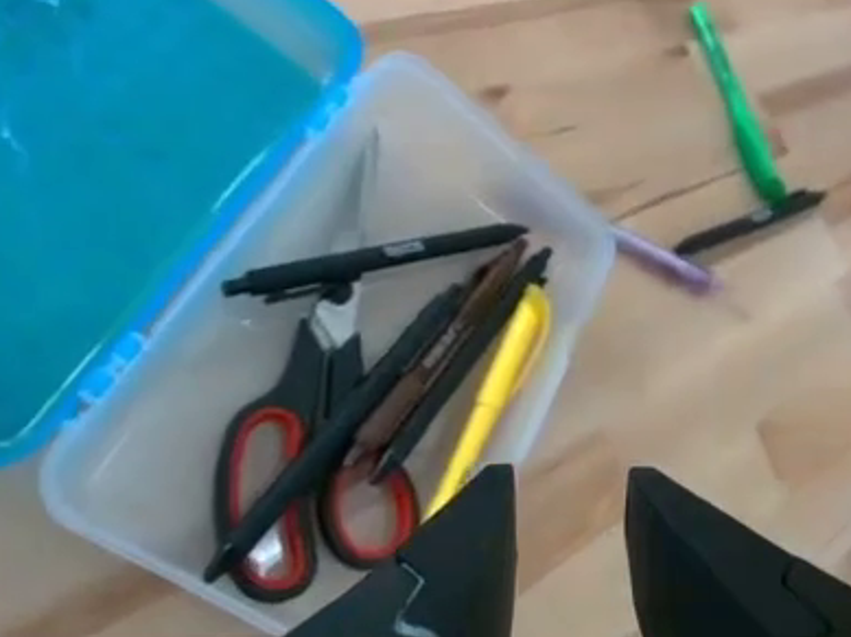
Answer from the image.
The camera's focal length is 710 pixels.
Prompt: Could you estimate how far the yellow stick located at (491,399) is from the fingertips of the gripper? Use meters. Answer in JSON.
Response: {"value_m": 0.202}

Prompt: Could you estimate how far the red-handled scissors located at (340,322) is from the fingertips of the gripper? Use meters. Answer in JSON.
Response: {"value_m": 0.203}

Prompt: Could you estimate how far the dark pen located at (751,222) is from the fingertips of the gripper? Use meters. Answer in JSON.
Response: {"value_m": 0.361}

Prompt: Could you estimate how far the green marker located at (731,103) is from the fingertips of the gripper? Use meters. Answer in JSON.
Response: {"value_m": 0.398}

